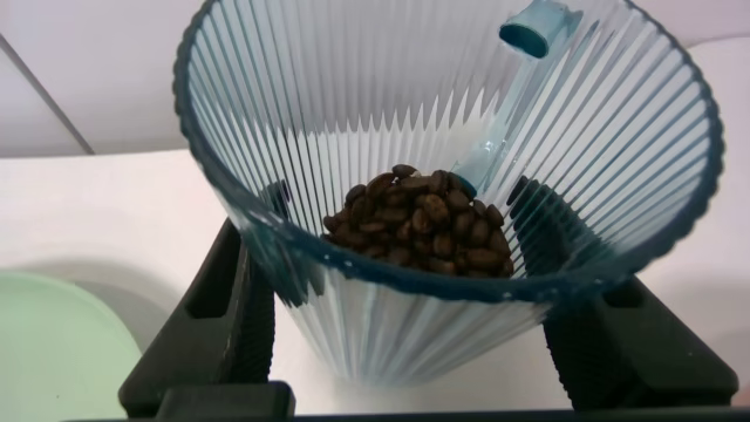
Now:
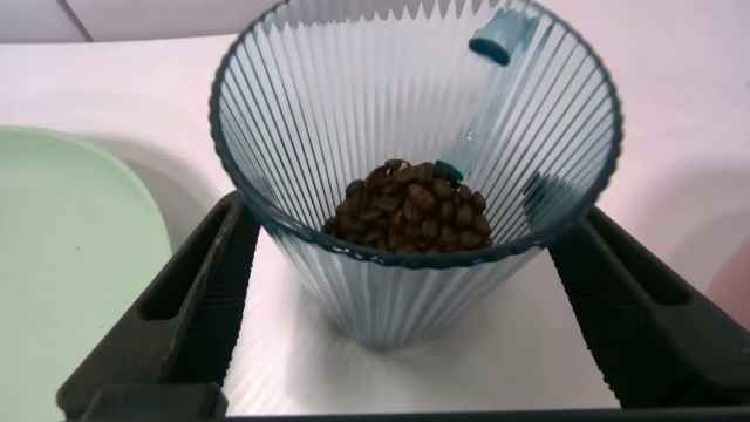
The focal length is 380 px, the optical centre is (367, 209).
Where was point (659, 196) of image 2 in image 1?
hidden
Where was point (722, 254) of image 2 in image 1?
hidden
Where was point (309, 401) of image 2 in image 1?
out of view
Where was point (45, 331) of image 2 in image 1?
out of view
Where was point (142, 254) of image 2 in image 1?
hidden
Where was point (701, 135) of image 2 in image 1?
[686, 247]
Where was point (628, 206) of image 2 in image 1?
hidden
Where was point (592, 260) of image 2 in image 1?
on the gripper
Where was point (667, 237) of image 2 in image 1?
hidden
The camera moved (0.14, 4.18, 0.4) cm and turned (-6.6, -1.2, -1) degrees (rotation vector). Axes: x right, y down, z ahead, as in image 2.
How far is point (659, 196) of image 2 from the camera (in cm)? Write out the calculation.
Match in image 1: hidden, so can't triangulate
Estimated depth ≈ 19.0 cm
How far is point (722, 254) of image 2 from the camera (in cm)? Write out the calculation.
Match in image 1: hidden, so can't triangulate
Estimated depth ≈ 17.3 cm
